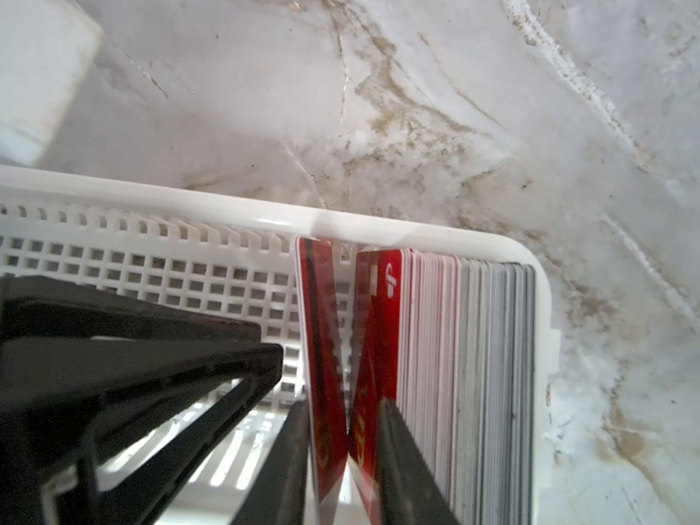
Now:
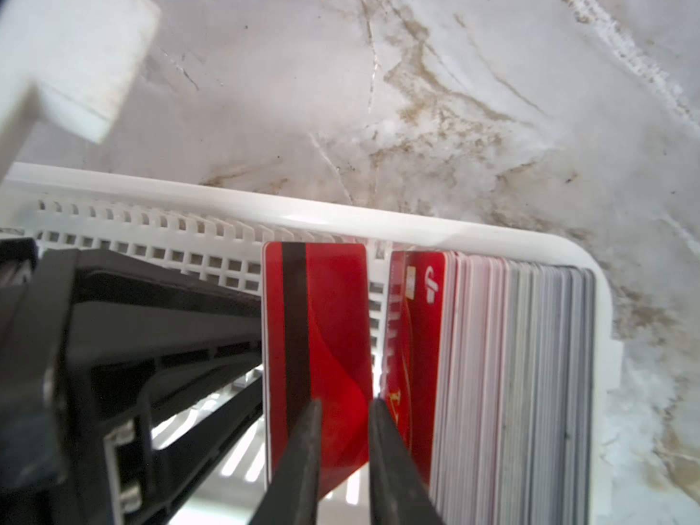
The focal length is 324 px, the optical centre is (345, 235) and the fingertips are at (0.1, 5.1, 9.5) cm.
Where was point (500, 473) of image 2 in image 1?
[455, 454]
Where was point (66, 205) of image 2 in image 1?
[11, 207]
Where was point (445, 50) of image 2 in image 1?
[411, 66]
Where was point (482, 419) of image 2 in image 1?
[439, 405]
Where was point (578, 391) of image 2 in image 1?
[521, 374]
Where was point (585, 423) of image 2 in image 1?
[528, 403]
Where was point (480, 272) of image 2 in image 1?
[433, 268]
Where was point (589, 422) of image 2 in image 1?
[532, 402]
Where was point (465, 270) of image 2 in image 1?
[419, 265]
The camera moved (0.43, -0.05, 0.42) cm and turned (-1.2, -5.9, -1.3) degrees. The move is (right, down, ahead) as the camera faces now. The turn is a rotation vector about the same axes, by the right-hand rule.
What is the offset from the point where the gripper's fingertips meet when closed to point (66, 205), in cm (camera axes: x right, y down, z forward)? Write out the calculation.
Same point in image 1: (11, 207)
Lens distortion: small
With the camera's turn undone = (11, 207) rotated by (1.2, 5.9, 1.3) degrees = (74, 196)
Shift in y = 196 - 205 = -9 px, too small to triangulate
Estimated depth ≈ 16.3 cm
Right of the camera = (x - centre x) · depth / focal length = (66 - 345) · 16.3 / 324 = -14.0 cm
Down from the camera = (y - centre y) · depth / focal length = (205 - 235) · 16.3 / 324 = -1.5 cm
Offset = (right, down, depth) - fingertips = (-14.0, -1.5, 16.3) - (0.1, 5.1, 9.5) = (-14.1, -6.6, 6.8) cm
Between the fingers? no
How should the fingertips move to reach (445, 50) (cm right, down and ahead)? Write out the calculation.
Same point in image 1: (411, 66)
Lens distortion: small
With the camera's turn undone = (411, 66) rotated by (1.2, 5.9, 1.3) degrees = (452, 54)
Shift in x = 452 - 445 = 7 px, too small to triangulate
Estimated depth ≈ 15.2 cm
Right of the camera ≈ 4.7 cm
Down from the camera ≈ -8.1 cm
Offset = (right, down, depth) - fingertips = (4.7, -8.1, 15.2) - (0.1, 5.1, 9.5) = (4.6, -13.2, 5.7) cm
Between the fingers? no
